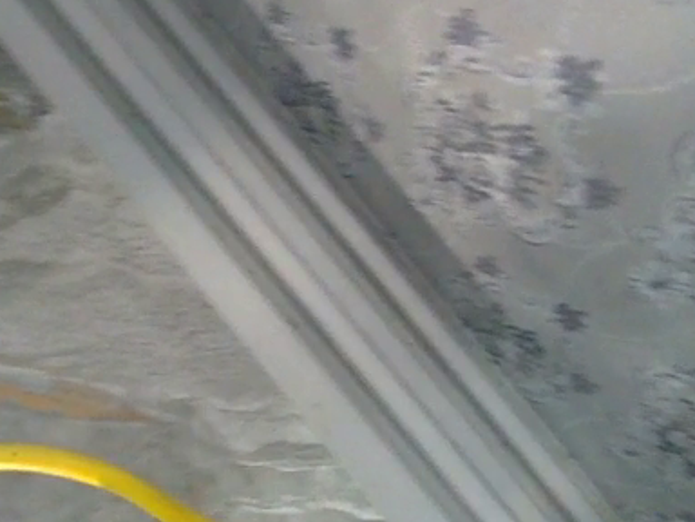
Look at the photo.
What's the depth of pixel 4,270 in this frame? roughly 8.0 in
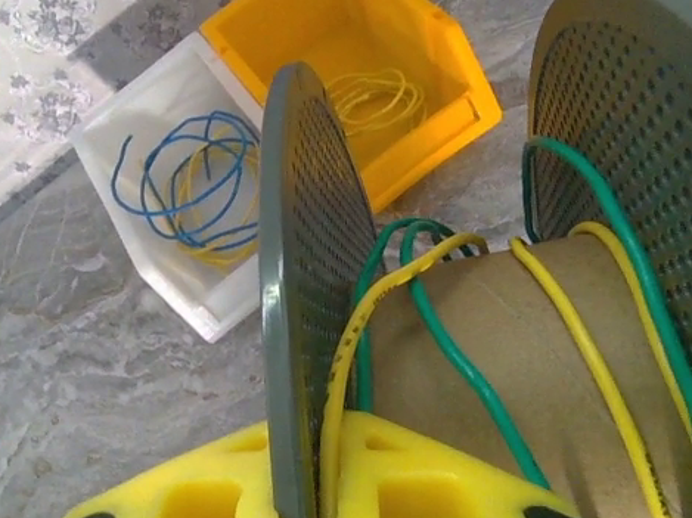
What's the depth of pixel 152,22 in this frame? roughly 18.6 in
